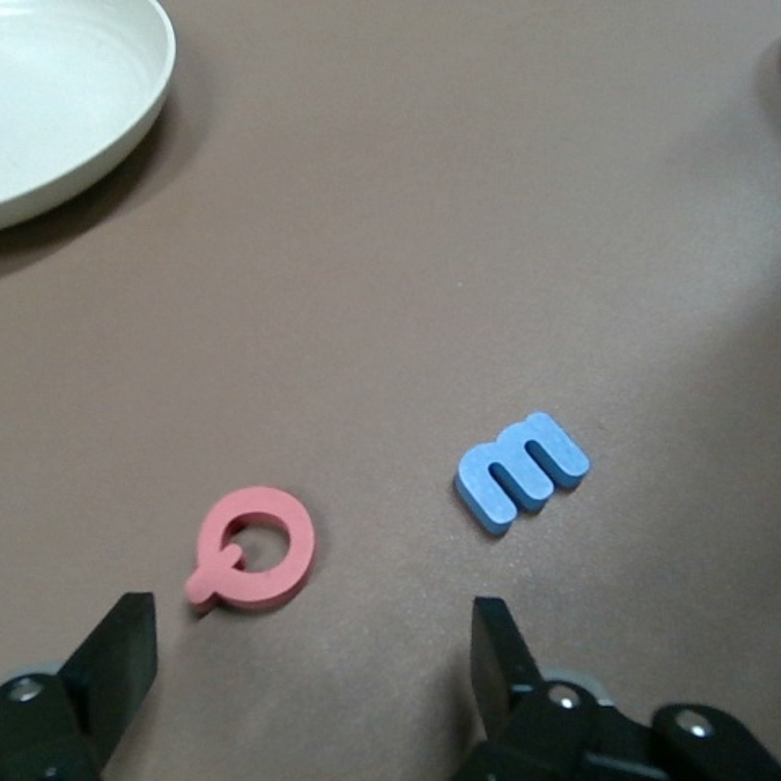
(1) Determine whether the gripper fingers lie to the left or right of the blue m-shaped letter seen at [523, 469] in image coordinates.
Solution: Left
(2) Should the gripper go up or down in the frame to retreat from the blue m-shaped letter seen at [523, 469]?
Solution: Down
